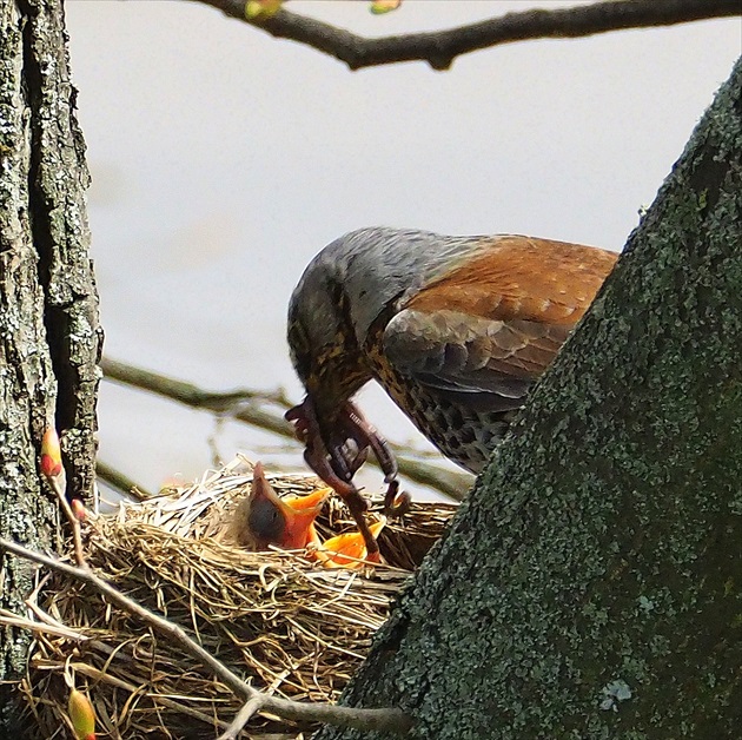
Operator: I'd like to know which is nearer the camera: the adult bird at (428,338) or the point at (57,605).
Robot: The point at (57,605), by the look of it.
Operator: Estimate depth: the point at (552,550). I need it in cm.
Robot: That's 38.7cm.
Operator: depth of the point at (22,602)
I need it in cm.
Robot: 49.3cm or so.
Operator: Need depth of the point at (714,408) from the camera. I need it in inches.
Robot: About 14.5in.
